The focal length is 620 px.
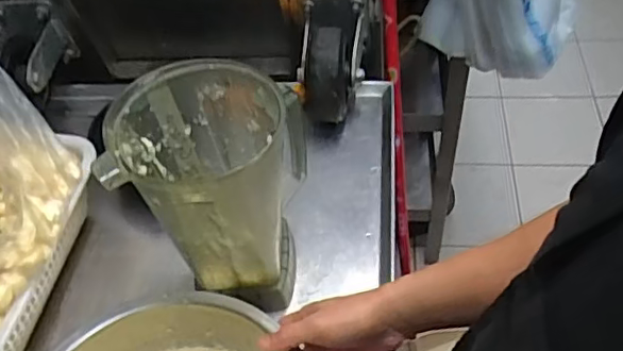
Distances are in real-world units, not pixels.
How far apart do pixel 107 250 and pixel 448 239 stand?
1388 millimetres

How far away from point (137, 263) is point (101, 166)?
0.285 m

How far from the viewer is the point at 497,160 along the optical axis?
6.388 feet

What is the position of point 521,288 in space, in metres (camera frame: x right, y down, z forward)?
(0.100, 0.054, 0.293)

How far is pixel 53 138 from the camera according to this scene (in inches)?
27.99

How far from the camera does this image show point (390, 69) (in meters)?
1.036

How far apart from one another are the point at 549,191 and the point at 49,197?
1.651m

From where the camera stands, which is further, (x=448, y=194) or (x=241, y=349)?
(x=448, y=194)

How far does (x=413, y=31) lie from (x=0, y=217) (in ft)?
2.239

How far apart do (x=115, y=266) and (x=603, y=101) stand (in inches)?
70.36

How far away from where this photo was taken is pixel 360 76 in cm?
85.0

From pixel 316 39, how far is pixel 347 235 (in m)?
0.254

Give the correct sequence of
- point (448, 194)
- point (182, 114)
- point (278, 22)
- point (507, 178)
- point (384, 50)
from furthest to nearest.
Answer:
point (507, 178) > point (448, 194) > point (278, 22) > point (384, 50) > point (182, 114)

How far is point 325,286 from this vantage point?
727mm

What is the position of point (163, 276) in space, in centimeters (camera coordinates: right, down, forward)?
(-18.0, 12.2, 76.1)

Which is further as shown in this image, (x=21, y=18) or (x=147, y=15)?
(x=147, y=15)

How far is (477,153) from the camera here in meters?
1.939

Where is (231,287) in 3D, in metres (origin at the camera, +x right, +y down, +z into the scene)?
(-0.088, 0.124, 0.690)

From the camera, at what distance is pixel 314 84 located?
800 millimetres

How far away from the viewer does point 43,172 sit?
69.3 cm

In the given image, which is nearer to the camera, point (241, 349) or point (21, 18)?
point (241, 349)

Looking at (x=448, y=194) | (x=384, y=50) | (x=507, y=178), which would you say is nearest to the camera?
(x=384, y=50)

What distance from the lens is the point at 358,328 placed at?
561mm
